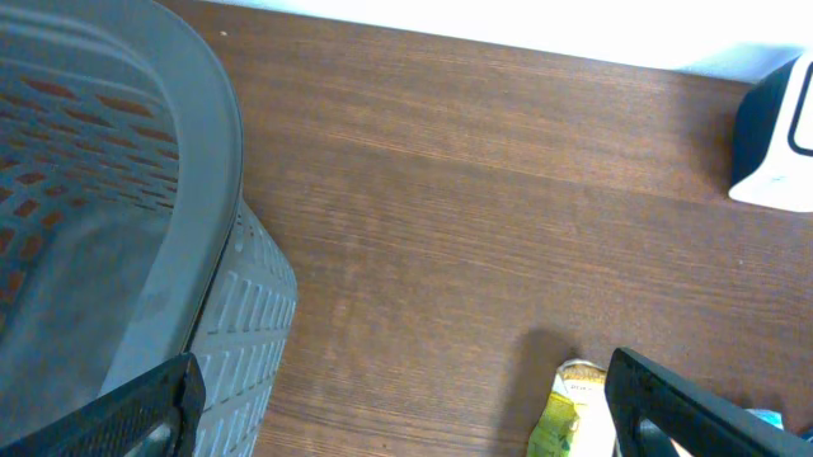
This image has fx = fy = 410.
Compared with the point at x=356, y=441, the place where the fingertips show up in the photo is higher.
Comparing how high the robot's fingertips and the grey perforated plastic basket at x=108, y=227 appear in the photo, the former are lower.
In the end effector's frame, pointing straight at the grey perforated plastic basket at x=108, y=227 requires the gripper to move down.
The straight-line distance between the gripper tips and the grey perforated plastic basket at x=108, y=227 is 40.5 centimeters.
